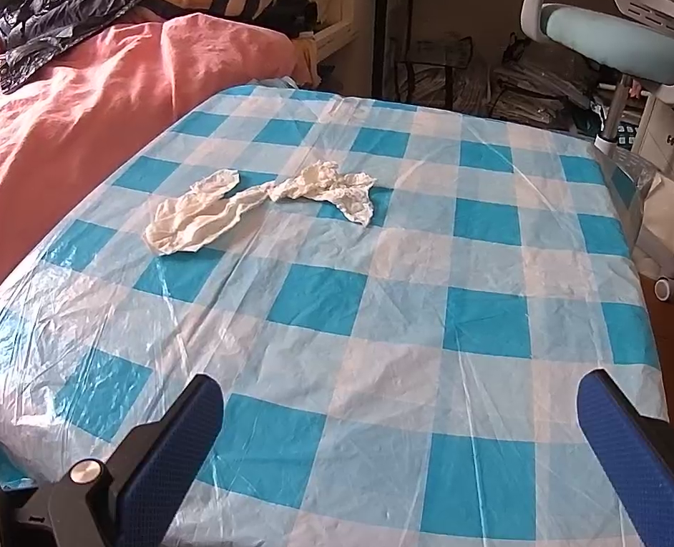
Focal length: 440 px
grey-blue desk chair in frame = Yes.
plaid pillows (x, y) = Plaid pillows not visible.
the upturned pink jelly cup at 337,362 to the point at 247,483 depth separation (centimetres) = Not in frame.
